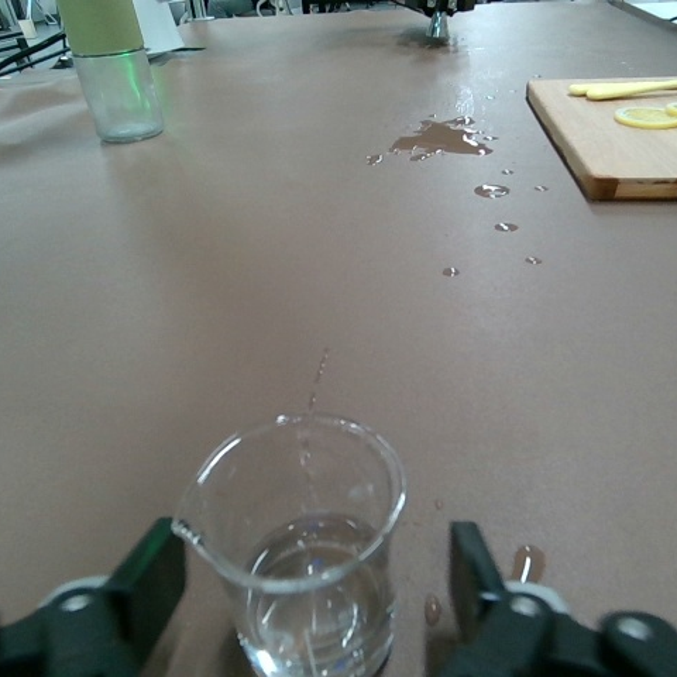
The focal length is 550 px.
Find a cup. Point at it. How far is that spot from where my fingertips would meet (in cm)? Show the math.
Where the fingertips would meet: at (321, 539), depth ≈ 16.4 cm
Cup: at (292, 507), depth ≈ 17.7 cm
Ahead = object depth - fingertip depth = 17.7 - 16.4 = 1.3 cm
Right of the fingertips ≈ -1.0 cm
Down from the fingertips ≈ -0.6 cm
Straight-line distance = √(ahead² + right² + down²) = √(1.3² + (-1.0)² + (-0.6)²) = 1.7 cm
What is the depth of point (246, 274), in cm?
32.5
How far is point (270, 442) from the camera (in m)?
0.190
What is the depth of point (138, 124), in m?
0.576
